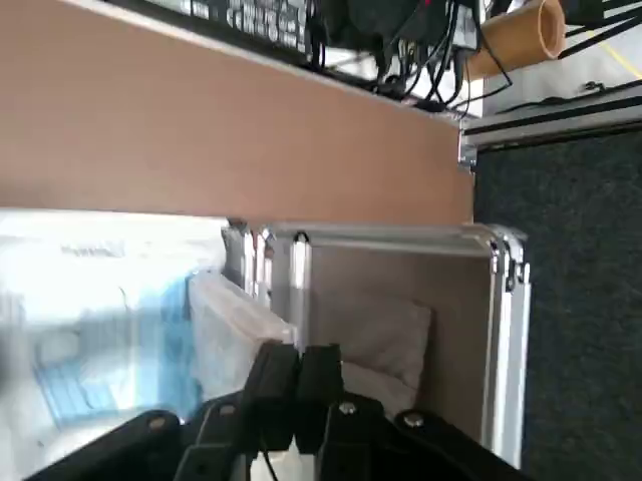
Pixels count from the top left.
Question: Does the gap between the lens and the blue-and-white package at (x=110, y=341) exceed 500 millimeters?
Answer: No.

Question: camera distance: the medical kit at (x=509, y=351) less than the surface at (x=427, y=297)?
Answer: Yes.

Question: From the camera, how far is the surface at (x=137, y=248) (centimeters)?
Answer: Around 23.4 centimeters.

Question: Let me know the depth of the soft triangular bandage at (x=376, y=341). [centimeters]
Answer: Depth: 22.4 centimeters.

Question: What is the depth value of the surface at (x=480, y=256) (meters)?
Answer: The surface at (x=480, y=256) sits about 0.176 meters away.

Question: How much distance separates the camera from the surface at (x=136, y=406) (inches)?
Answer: The depth is 9.5 inches.

